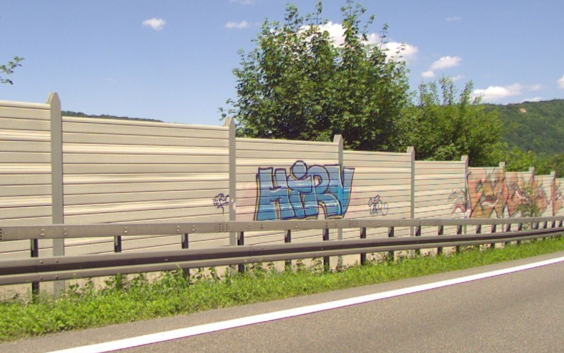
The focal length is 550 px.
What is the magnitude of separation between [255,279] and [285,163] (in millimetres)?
4045

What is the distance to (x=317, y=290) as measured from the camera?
395 inches

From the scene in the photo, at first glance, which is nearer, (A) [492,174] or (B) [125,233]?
(B) [125,233]

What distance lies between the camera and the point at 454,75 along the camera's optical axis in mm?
25276

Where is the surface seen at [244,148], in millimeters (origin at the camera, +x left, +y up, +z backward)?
(826, 575, -11873)

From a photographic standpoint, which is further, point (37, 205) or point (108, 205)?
point (108, 205)

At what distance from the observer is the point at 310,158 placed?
44.8ft

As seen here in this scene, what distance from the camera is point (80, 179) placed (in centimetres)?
893

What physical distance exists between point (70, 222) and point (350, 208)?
8237 millimetres

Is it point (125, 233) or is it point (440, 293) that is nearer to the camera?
point (125, 233)

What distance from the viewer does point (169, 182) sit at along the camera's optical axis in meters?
10.3

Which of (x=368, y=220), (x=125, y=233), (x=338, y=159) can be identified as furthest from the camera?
(x=338, y=159)

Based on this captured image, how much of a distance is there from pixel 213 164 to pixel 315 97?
7.98m

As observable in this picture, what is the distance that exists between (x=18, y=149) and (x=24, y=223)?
44.0 inches

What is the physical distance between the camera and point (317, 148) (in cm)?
1387

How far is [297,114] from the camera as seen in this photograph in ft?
55.9

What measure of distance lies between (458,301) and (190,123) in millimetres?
5642

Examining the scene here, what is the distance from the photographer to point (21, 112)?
814cm

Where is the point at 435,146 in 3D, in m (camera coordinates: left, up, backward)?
(-6.56, 1.24, -25.45)

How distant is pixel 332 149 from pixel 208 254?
6.20 metres

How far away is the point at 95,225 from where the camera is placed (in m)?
7.60

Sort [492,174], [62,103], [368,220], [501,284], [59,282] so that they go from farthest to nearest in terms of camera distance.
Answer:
[492,174]
[368,220]
[501,284]
[62,103]
[59,282]

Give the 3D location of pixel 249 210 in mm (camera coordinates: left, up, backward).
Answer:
(732, -708, -11996)
